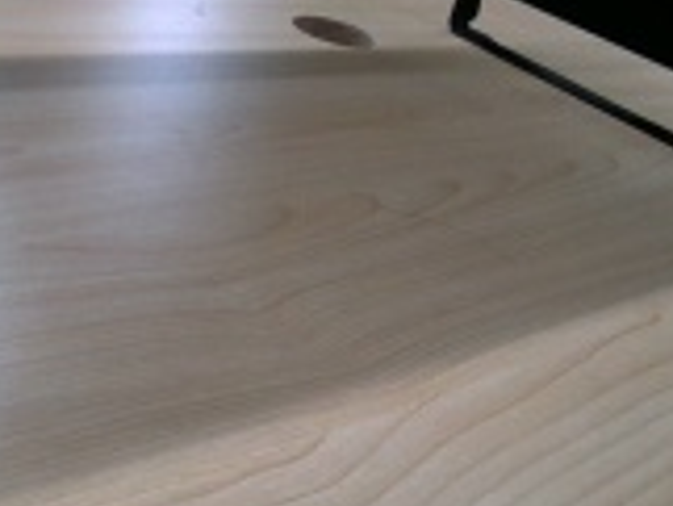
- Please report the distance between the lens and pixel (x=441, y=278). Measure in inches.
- 11.8in.
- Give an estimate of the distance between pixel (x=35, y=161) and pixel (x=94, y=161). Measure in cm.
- 2.0cm.
